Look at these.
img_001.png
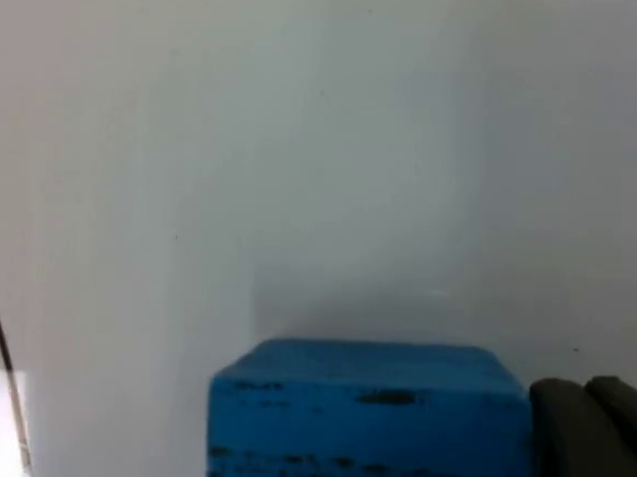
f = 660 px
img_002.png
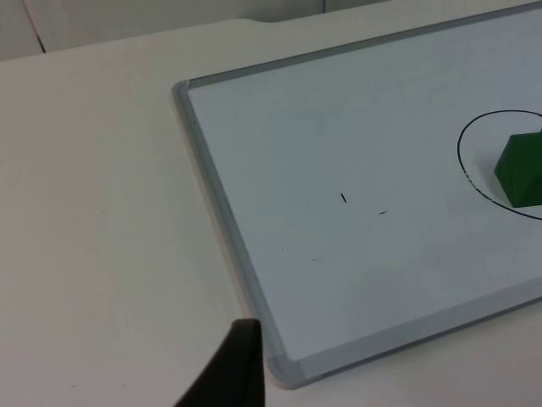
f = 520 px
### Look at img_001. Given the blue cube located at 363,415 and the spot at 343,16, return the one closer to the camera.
the blue cube located at 363,415

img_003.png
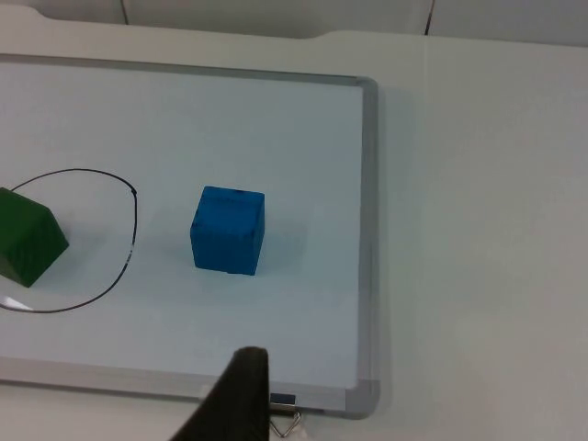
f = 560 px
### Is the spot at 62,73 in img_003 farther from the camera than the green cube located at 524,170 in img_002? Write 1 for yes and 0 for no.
1

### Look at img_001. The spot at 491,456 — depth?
roughly 0.098 meters

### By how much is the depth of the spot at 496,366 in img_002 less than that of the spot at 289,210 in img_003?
0.105 meters

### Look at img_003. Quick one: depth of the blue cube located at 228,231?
roughly 0.417 meters

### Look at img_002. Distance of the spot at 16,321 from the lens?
roughly 0.422 meters

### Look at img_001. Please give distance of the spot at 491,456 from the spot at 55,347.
roughly 0.109 meters

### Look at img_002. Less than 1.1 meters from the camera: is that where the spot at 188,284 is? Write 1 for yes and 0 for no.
1

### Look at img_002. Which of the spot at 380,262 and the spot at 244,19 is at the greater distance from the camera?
the spot at 244,19

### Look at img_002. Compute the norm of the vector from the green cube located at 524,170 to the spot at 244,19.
roughly 0.432 meters

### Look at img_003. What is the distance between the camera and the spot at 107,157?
roughly 0.542 meters

